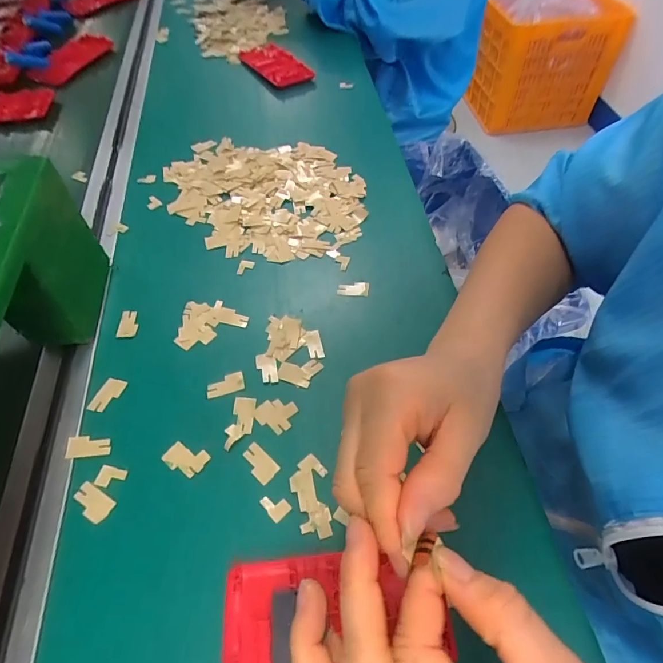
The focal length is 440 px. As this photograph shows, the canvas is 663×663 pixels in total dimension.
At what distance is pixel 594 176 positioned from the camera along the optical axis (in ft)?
0.928

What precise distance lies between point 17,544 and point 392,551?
9.62 inches

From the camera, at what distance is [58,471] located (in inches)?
11.79

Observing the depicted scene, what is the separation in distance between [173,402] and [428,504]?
0.224 m

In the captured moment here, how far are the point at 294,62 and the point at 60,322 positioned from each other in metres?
0.483

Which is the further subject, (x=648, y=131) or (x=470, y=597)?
(x=648, y=131)

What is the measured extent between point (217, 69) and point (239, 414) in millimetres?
605

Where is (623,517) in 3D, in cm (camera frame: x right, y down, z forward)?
(13.6, 8.7, 19.7)

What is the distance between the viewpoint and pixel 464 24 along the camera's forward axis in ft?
2.343

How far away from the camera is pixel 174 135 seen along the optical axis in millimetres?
913

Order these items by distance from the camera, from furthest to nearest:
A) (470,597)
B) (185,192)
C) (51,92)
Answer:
(51,92) > (185,192) > (470,597)

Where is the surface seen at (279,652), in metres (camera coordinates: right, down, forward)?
(-0.028, 0.171, 0.233)

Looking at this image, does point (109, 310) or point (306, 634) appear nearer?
point (306, 634)

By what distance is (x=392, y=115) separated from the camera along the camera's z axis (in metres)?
0.885

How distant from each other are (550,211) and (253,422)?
265 millimetres

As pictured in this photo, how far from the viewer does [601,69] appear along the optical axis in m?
1.556

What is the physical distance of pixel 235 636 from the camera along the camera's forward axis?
23.9cm

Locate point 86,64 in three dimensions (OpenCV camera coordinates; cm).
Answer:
(-34.3, -37.4, 64.4)

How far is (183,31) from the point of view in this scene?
0.700 metres

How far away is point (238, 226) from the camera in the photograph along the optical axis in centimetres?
43.8

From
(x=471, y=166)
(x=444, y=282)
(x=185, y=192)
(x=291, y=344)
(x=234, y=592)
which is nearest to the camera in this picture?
(x=234, y=592)

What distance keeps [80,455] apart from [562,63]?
1808mm

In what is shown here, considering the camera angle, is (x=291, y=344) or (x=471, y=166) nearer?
(x=291, y=344)
